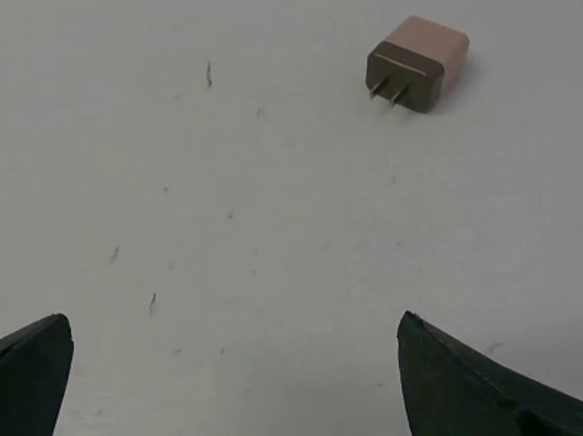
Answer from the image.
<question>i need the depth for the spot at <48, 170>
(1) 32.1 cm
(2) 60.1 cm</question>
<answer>(1)</answer>
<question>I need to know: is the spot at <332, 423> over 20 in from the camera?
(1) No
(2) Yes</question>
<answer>(1)</answer>
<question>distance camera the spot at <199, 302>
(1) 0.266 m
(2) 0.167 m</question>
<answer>(1)</answer>
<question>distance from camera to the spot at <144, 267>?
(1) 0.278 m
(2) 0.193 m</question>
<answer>(1)</answer>
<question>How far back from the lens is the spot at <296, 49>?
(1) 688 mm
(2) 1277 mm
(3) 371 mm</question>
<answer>(3)</answer>
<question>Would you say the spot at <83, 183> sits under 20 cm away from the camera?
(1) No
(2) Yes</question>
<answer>(1)</answer>
